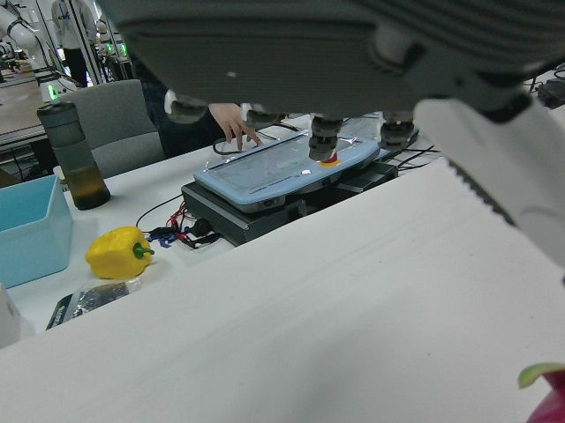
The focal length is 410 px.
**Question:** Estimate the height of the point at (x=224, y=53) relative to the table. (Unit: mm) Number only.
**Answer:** 253

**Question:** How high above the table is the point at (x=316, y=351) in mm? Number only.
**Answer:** 0

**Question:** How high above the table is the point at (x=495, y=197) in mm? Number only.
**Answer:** 214

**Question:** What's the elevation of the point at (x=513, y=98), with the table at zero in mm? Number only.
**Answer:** 235

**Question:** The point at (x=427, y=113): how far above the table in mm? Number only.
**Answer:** 233

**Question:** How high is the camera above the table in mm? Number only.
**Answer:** 259

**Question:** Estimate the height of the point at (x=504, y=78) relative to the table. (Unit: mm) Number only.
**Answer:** 240

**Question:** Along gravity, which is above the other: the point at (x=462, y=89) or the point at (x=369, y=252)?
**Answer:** point at (x=462, y=89)

